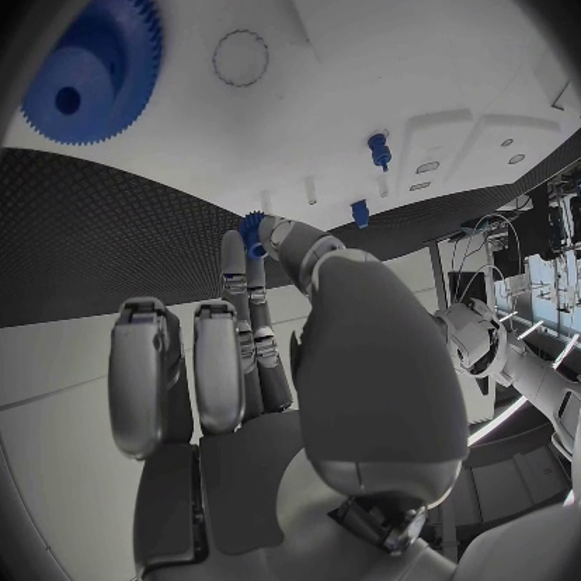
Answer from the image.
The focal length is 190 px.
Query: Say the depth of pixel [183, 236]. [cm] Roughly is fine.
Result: Approximately 21 cm
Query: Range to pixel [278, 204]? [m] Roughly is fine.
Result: Approximately 0.19 m
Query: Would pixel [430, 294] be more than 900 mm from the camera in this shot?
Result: Yes
